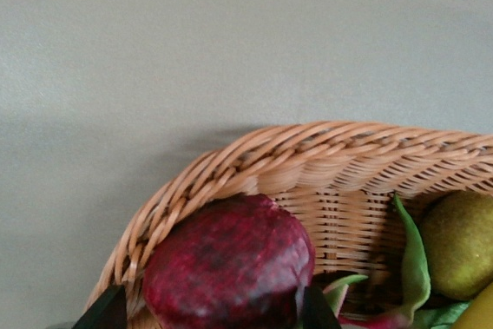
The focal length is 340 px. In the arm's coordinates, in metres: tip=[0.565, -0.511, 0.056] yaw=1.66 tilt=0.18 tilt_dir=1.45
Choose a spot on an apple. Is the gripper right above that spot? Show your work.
Apple: at (228, 284)
Going straight down, the gripper lands at: (214, 308)
Offset right in the image ≈ 0.002 m
Offset up in the image ≈ 0.027 m
Image right, in the arm's axes = (cos(yaw), sin(yaw)) = (cos(1.66), sin(1.66)) = (-0.089, 0.996)
Image up, in the arm's axes = (-sin(yaw), cos(yaw)) = (-0.996, -0.089)
Move = offset right × image right + offset up × image up = 0.002 × (-0.089, 0.996) + 0.027 × (-0.996, -0.089) = (-0.027, 0.000) m
Goal = tip + move = (0.565, -0.511) + (-0.027, 0.000) = (0.538, -0.511) m
Length of the move = √((-0.027)² + 0.000²) = 0.027 m
Lined up (within 0.02 m)? 0.027 ≥ 0.02, so no
